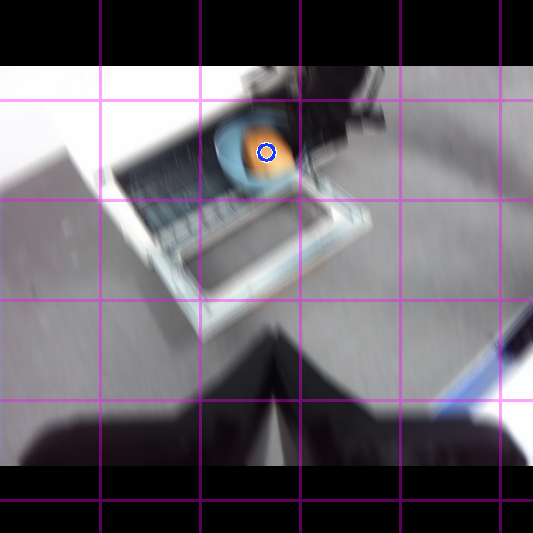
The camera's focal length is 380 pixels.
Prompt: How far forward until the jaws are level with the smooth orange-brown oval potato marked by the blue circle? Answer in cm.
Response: approximately 43.3cm

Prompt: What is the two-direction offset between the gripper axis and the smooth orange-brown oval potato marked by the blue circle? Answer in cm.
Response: left: 0.9cm and up: 3.7cm

